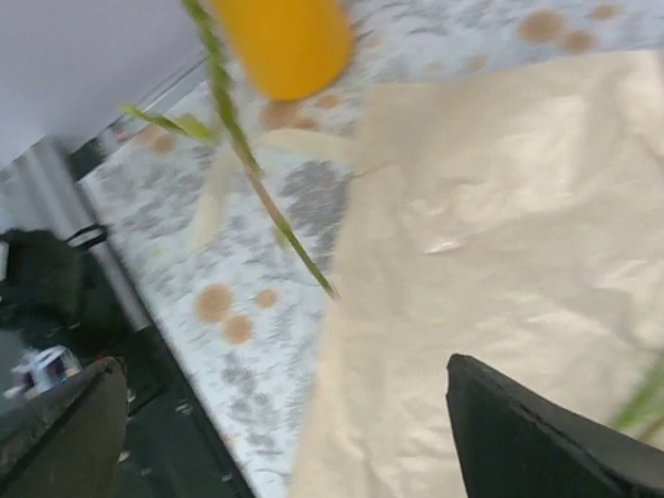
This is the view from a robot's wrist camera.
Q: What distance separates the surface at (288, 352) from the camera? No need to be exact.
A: About 0.54 m
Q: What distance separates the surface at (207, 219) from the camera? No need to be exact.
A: About 0.64 m
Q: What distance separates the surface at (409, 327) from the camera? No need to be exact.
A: About 0.52 m
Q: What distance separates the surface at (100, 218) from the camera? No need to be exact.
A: About 0.69 m
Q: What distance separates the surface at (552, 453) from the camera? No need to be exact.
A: About 0.09 m
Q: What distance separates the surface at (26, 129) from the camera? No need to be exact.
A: About 0.77 m
